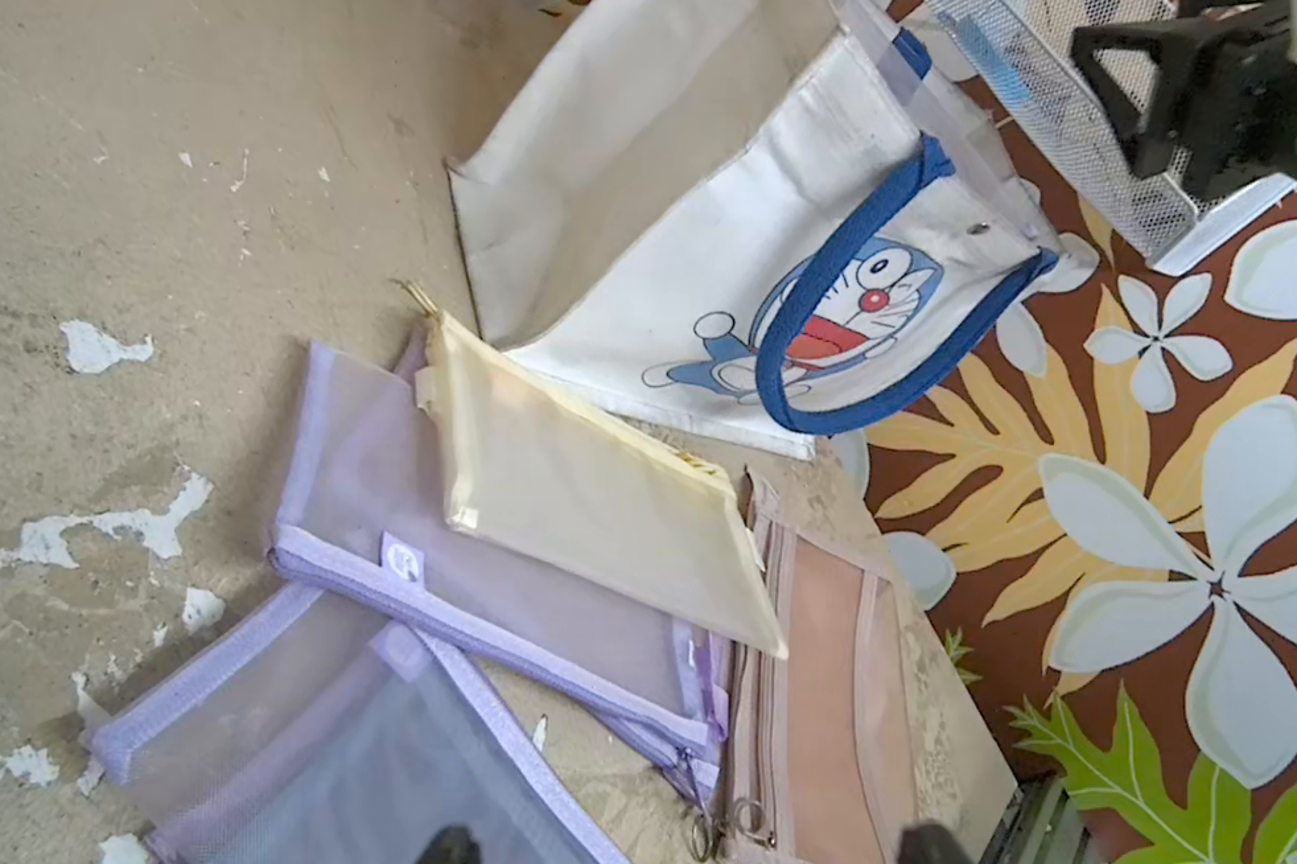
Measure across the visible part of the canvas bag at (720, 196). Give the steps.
True size ≈ 29.4 cm
Endpoints: (556, 44), (928, 390)
Size in pixels = √((928 - 556)² + (390 - 44)²) = 508 px
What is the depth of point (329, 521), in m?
0.335
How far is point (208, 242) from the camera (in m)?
0.377
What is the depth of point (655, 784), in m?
0.407
